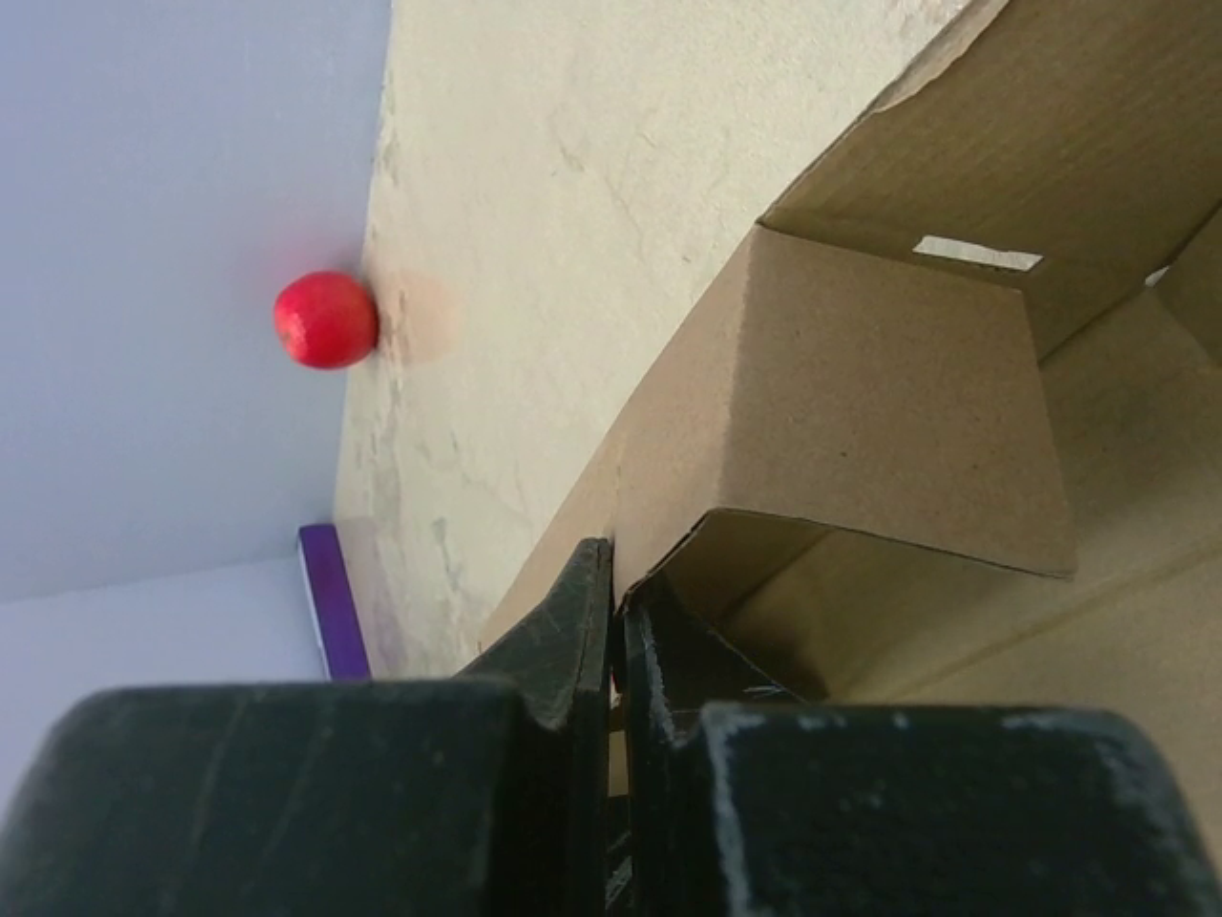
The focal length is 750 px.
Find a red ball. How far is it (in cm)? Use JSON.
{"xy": [325, 310], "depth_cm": 57.0}
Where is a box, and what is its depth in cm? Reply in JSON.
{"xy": [919, 453], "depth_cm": 9.5}
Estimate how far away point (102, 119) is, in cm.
46.1
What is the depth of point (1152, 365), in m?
0.146
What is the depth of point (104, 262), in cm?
52.9
